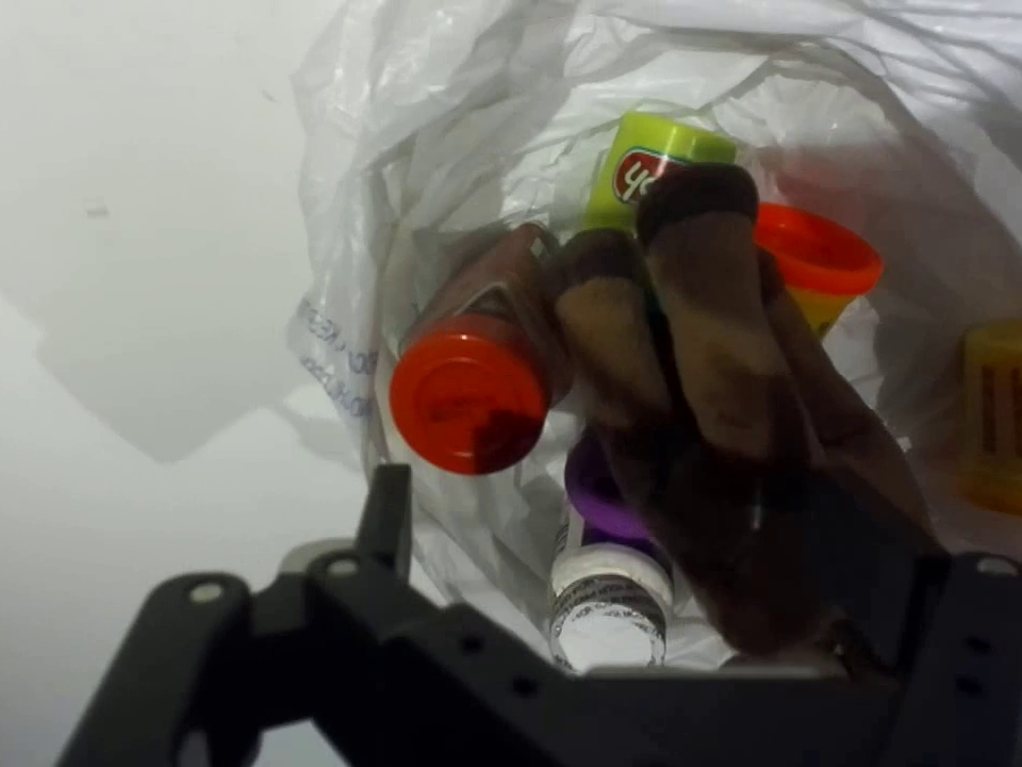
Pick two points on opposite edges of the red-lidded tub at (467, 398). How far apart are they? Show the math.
True size ≈ 6.3 cm
Edges: (422, 456), (543, 289)
Apparent size = √((543 − 422)² + (456 − 289)²) = 206 px
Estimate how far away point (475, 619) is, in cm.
9.7
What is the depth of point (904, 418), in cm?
29.0
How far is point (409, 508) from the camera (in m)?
0.145
